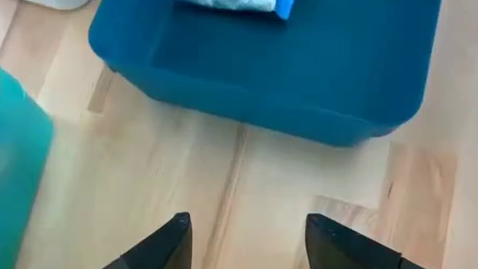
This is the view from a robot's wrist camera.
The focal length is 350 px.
how far is the hand from the green tray located at (14, 132) at the finger tips
Approximately 177 mm.
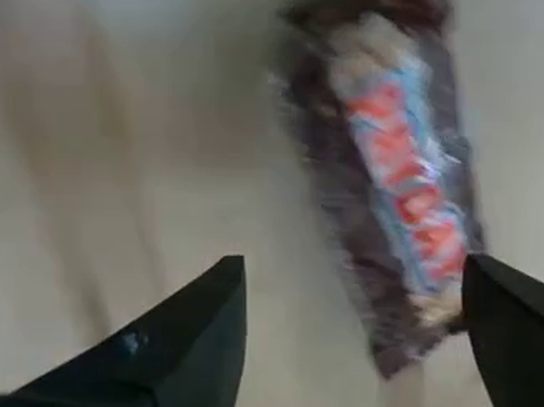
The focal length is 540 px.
how far is the hand from the dark brown bar located at (391, 160) at the finger tips
Approximately 31 mm.
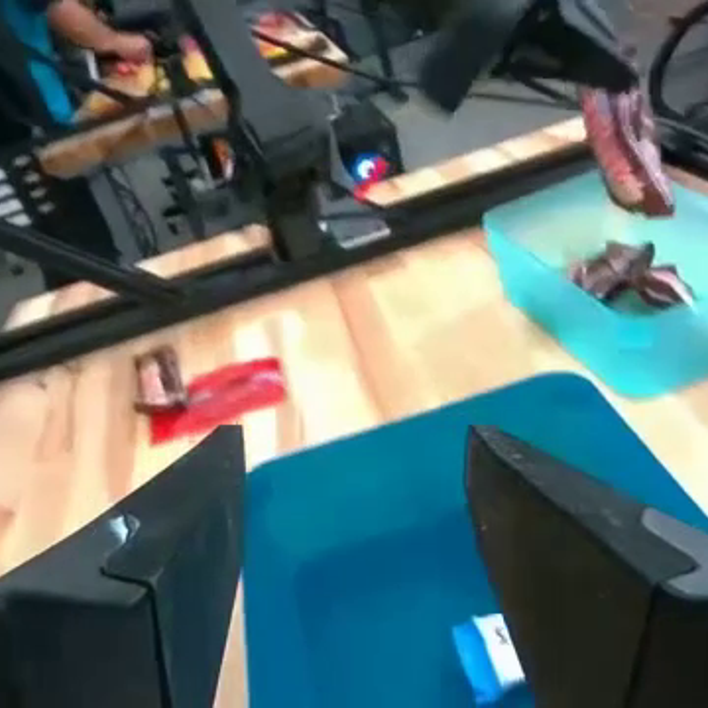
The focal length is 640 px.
how far is the hand from the dark brown candy bar located at (628, 146) at the finger tips
Approximately 344 mm.
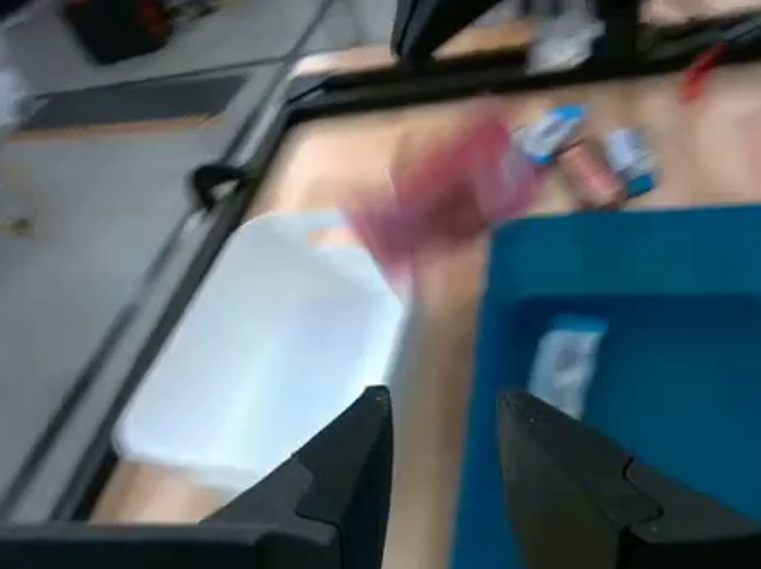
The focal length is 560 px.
how far is the hand from the blue tray located at (664, 325) at the finger tips
Approximately 299 mm.
